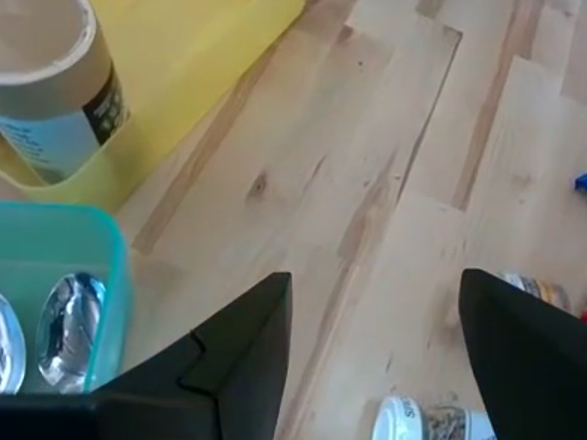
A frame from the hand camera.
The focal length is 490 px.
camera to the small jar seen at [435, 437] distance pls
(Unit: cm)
Roughly 21.7 cm.
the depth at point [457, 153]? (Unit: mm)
Roughly 327 mm.
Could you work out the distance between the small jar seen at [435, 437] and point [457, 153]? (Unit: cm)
Roughly 18.9 cm.
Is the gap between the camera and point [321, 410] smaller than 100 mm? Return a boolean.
False
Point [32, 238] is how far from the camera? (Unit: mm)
Roughly 245 mm.
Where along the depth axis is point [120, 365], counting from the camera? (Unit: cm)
Roughly 25.7 cm.
